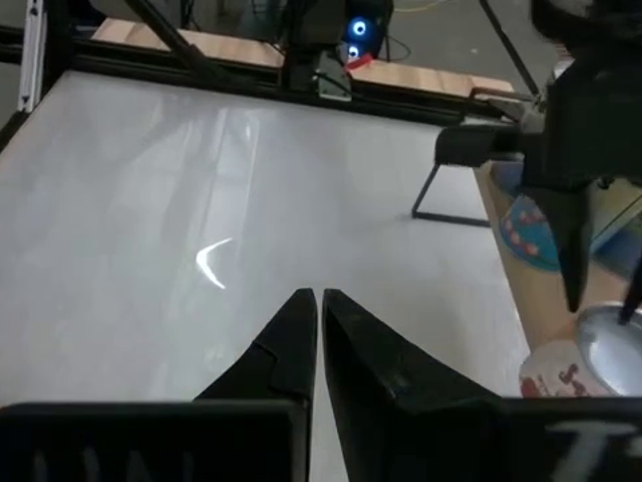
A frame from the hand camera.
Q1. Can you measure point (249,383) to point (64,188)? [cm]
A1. 52.4cm or so.

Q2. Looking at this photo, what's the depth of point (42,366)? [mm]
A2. It's 358mm away.

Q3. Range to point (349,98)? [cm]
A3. 69.7cm.

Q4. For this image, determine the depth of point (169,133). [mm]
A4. The depth is 584mm.

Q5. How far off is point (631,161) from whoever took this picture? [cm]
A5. 15.7cm, roughly.

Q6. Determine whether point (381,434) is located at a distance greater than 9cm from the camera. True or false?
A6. False.

